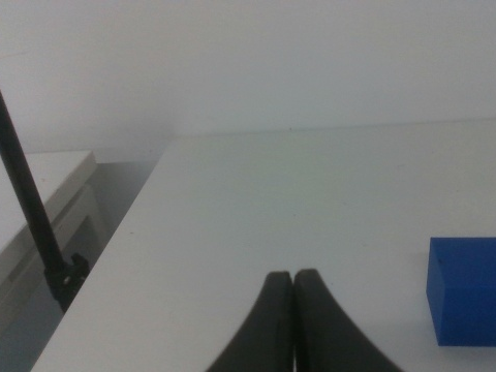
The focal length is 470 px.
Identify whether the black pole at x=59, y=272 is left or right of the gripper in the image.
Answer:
left
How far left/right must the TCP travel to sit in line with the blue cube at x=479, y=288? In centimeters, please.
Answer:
11.3 centimeters to the right
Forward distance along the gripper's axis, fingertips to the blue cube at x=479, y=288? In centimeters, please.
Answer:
13.7 centimeters
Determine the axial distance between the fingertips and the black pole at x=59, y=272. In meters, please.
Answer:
0.303 meters
